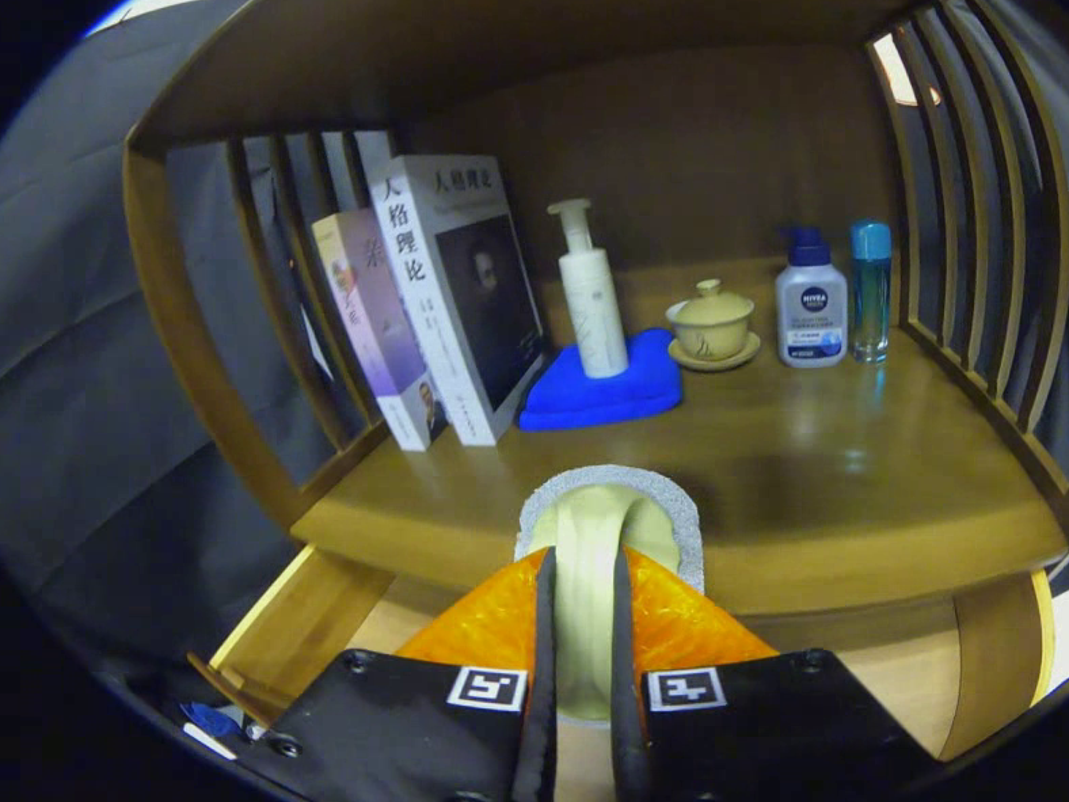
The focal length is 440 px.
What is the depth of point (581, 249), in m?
0.377
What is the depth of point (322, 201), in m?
0.338
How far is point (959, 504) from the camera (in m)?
0.181
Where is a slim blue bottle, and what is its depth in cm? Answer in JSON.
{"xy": [871, 236], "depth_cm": 29.7}
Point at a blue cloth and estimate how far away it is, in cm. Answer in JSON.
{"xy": [575, 402], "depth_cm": 36.7}
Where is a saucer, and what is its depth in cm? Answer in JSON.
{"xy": [738, 358], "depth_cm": 38.7}
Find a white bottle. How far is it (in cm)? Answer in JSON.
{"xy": [810, 284], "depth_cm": 33.0}
